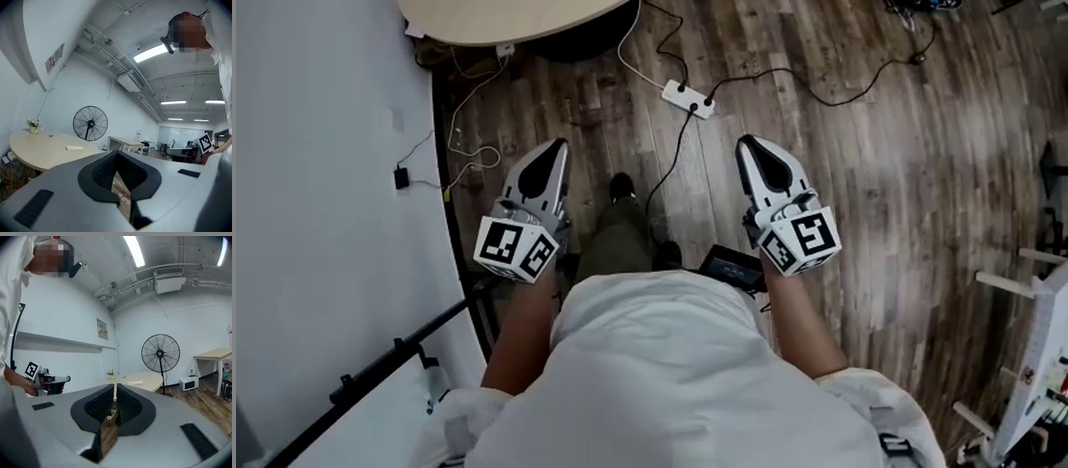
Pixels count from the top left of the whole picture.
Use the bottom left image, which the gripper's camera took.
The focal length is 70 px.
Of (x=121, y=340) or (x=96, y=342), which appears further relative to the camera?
(x=121, y=340)

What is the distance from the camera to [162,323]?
1789 millimetres

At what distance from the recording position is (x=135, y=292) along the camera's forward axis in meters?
2.05

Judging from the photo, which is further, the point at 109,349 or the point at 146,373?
the point at 109,349

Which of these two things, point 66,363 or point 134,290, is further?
point 134,290

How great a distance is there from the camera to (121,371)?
2389mm

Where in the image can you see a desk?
(217, 354)

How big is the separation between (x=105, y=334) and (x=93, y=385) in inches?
55.85

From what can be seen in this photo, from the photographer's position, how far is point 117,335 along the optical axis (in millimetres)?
2533

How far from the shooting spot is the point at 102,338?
5.883 ft

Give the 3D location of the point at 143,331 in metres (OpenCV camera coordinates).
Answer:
(0.906, -0.657, 2.083)

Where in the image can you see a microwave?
(189,383)

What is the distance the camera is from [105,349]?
1.89 meters

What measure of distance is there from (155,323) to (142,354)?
1.27 m

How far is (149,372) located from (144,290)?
9.363 feet

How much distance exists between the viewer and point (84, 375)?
49.19 inches

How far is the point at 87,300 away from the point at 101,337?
1.07m

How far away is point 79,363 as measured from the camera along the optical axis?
3.948 feet

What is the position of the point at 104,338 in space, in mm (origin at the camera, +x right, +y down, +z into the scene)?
(-319, -383, 1928)
